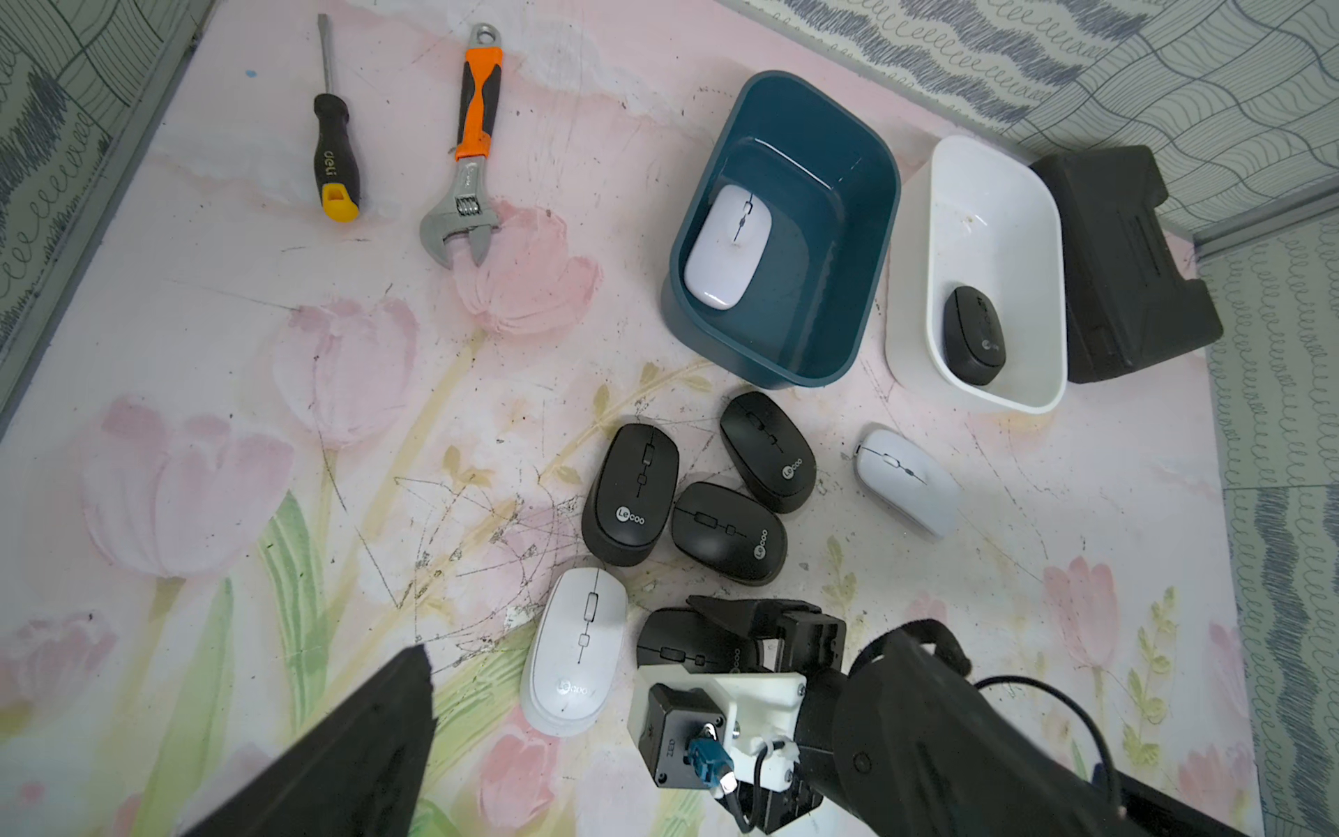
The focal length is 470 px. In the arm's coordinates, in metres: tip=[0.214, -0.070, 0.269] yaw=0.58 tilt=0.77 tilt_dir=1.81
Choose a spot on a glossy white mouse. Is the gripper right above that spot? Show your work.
Glossy white mouse: pixel (899, 472)
Going straight down, the gripper lands at: (549, 573)
Error right in the image ~ 0.293 m
Error up in the image ~ 0.073 m
Image right, in the arm's axes = (cos(yaw), sin(yaw)) = (cos(0.58), sin(0.58)) = (0.836, 0.548)
Image up, in the arm's axes = (-sin(yaw), cos(yaw)) = (-0.548, 0.836)
Move = error right * image right + error up * image up = 0.293 * (0.836, 0.548) + 0.073 * (-0.548, 0.836) = (0.205, 0.222) m
Target = tip + move = (0.214, -0.070) + (0.205, 0.222) = (0.419, 0.152) m
Length of the move = sqrt(0.205**2 + 0.222**2) = 0.302 m
Lined up (within 0.02 m)? 0.302 >= 0.02, so no
